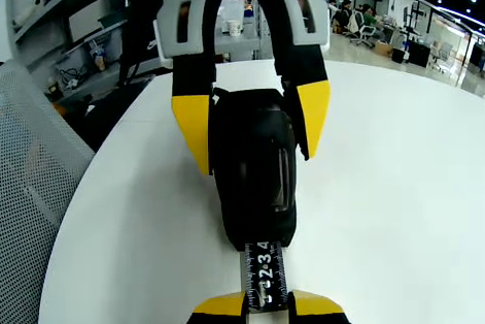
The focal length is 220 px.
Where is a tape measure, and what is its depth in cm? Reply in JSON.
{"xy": [264, 256], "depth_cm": 13.1}
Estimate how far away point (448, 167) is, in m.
0.196
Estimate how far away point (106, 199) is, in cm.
18.0
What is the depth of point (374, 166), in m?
0.198
